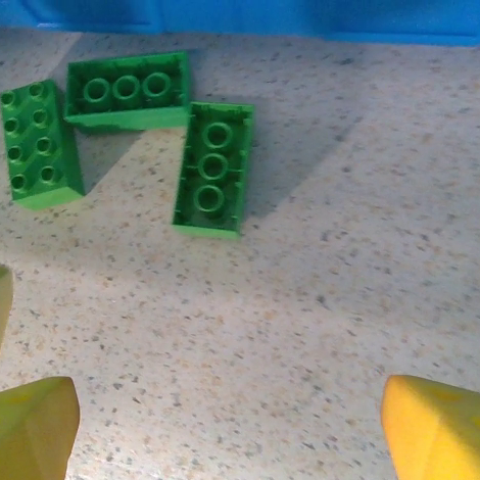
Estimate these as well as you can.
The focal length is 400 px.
If the small green brick at x=136, y=92 were shoved straight toward the green lego at x=45, y=178, which way would it slide in the camera's view, right or left? -> left
If this shot were displayed unmirrored, unlike a selfie preview, is the green lego at x=45, y=178 on the left or right of the small green brick at x=136, y=92? -> left
Ranking the objects by how close they appear to the image's bottom edge, closest first, does the small green brick at x=136, y=92 rank above the green lego at x=45, y=178? -> no
